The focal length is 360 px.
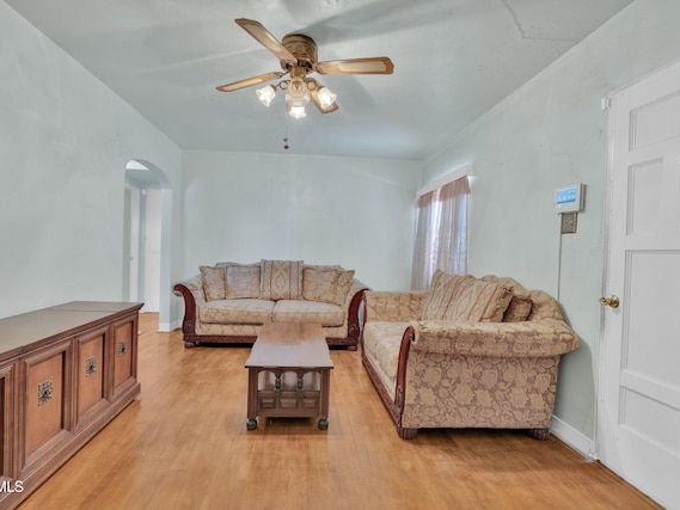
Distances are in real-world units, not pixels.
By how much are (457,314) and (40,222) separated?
2841 millimetres

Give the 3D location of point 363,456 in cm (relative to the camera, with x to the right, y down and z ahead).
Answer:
(13, 111, 200)

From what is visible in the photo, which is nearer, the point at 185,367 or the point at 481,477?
the point at 481,477

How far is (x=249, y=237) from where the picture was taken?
5029mm

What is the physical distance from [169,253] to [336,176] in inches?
98.0

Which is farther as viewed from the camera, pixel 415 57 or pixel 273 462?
pixel 415 57

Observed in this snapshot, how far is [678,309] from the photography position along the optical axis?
5.54 ft

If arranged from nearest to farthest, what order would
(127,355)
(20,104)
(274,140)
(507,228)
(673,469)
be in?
(673,469) < (20,104) < (127,355) < (507,228) < (274,140)

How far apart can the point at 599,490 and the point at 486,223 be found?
2.07 meters

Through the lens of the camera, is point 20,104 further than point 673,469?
Yes

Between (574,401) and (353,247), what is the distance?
339cm

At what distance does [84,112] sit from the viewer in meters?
2.61

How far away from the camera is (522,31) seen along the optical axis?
7.02 feet

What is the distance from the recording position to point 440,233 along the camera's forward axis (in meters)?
4.23

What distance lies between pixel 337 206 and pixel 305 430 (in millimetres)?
3420

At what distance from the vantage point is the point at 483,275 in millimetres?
3348

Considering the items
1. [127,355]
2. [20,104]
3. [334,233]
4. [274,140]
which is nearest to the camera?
[20,104]

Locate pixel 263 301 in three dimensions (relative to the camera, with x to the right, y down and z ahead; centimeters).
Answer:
(-94, 57, 440)

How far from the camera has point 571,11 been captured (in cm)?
196

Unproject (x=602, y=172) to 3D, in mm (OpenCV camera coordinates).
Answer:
(1452, -457, 2092)

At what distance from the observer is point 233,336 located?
4.05 m

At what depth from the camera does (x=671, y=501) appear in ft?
5.49

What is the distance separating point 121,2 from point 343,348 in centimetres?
363
